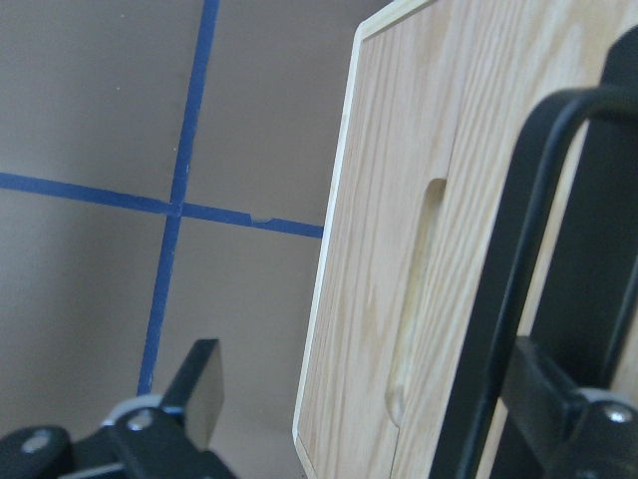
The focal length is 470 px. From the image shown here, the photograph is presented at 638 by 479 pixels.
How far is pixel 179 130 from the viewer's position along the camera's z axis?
12.63 inches

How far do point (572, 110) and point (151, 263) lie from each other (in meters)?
0.291

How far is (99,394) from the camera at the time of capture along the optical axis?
0.336m

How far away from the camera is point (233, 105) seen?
0.328 metres

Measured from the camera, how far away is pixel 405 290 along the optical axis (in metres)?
0.235

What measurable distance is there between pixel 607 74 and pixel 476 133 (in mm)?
63

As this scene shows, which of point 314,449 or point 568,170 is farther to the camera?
point 314,449

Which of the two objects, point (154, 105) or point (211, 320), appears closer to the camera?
point (154, 105)

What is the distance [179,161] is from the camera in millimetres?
324

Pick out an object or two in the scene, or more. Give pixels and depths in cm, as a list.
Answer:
- bar (519, 299): 12.1 cm

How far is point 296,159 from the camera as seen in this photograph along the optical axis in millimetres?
349

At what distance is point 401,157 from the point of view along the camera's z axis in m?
0.254

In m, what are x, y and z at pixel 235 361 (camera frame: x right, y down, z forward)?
(-0.071, 0.096, 0.363)

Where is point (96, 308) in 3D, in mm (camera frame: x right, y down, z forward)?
(-161, 50, 325)

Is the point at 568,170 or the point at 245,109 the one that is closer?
the point at 568,170

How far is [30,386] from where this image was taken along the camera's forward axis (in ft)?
1.055

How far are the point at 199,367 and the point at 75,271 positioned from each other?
0.779ft

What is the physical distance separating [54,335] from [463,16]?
12.59 inches
